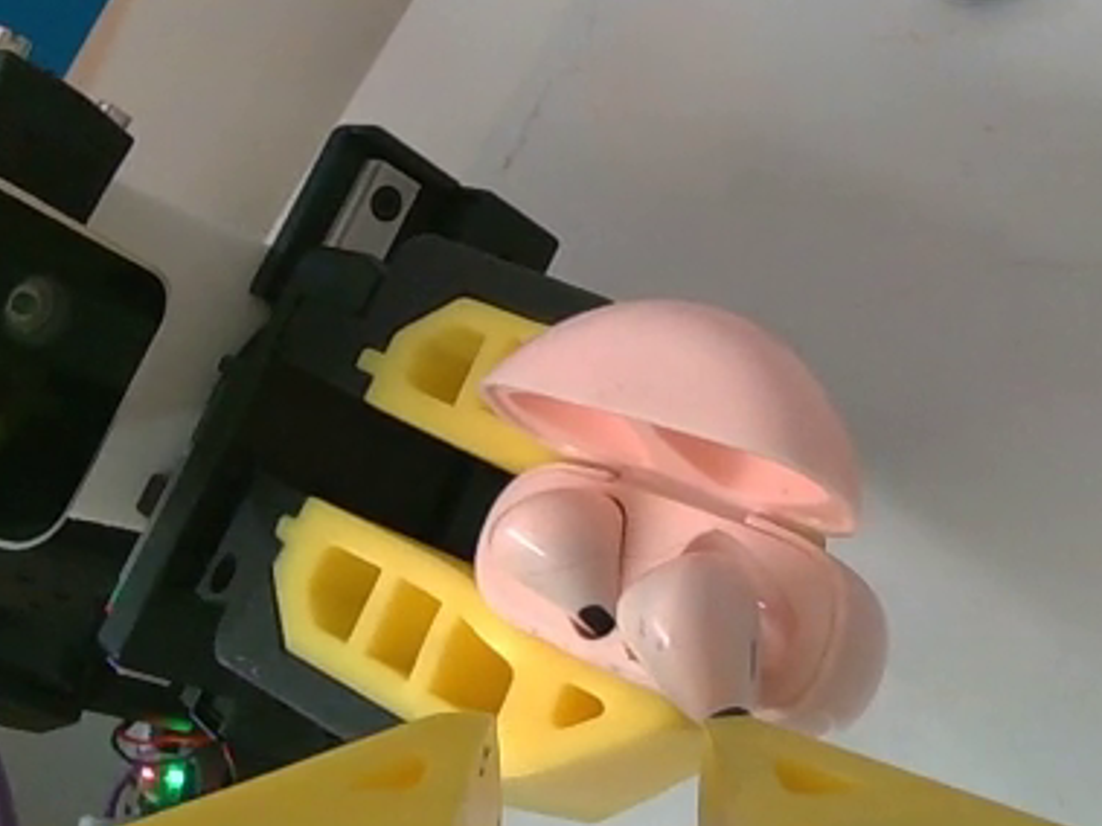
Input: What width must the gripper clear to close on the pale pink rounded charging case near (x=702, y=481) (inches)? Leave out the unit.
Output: 1.6
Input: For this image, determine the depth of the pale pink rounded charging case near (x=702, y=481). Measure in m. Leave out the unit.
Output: 0.124
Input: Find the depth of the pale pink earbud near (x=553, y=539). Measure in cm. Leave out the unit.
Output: 12.4
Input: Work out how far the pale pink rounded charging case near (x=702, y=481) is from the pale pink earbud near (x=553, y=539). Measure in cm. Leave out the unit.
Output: 1.7
